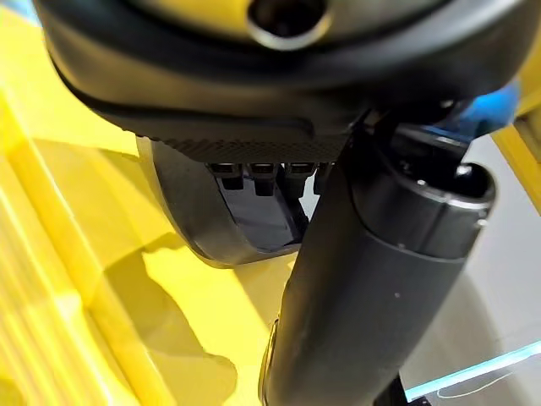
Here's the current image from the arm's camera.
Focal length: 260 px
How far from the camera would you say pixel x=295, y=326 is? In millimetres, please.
71 mm
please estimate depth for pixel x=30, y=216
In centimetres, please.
9.0 cm
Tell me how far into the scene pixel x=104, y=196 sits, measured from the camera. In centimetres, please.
11.0 cm
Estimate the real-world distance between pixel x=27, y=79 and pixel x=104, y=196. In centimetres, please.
6.0 cm
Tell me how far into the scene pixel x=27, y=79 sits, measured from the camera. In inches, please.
4.3 in
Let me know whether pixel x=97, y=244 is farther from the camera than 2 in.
yep
